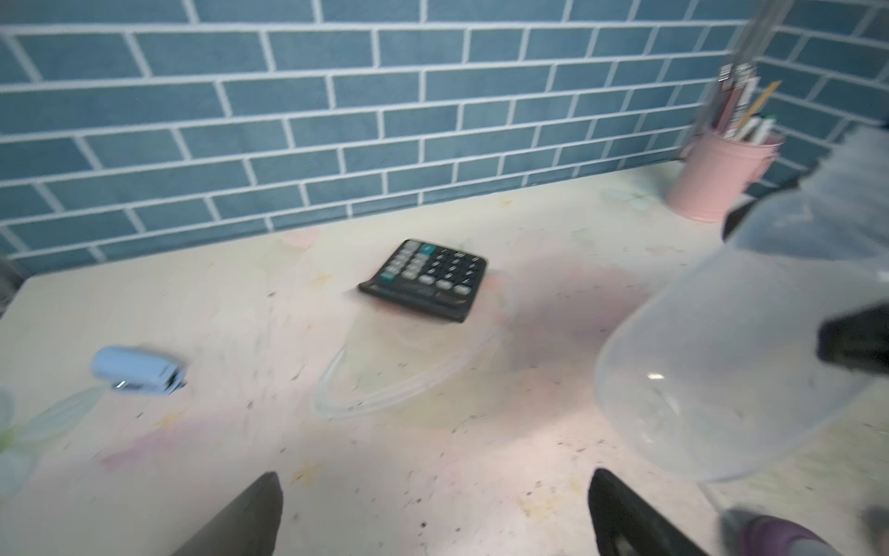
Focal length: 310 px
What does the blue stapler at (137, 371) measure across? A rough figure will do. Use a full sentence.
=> In reality, the blue stapler at (137, 371) is 4cm wide.
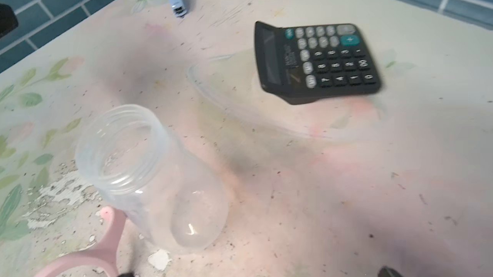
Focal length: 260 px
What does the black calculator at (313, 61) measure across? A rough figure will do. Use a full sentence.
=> In reality, the black calculator at (313, 61) is 14cm wide.
